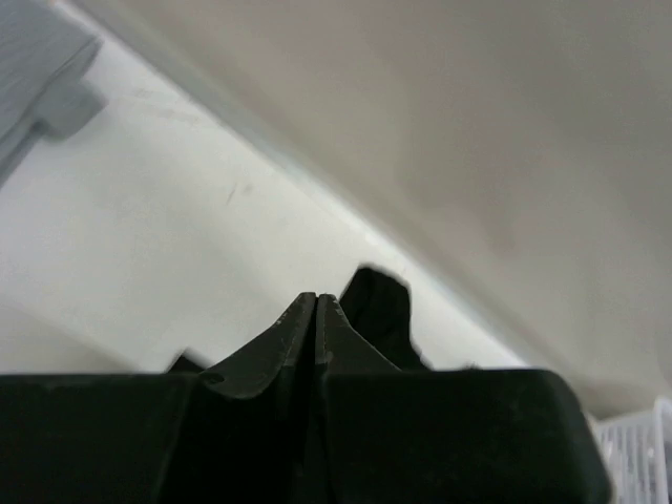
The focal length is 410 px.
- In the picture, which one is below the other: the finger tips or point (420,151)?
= the finger tips
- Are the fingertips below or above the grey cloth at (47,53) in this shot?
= below
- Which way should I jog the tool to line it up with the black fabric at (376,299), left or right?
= right
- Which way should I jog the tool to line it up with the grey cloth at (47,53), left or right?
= left
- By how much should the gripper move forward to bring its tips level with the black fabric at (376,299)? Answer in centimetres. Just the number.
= 17.7
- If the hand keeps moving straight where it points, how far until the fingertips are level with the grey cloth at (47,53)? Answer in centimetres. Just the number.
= 24.5
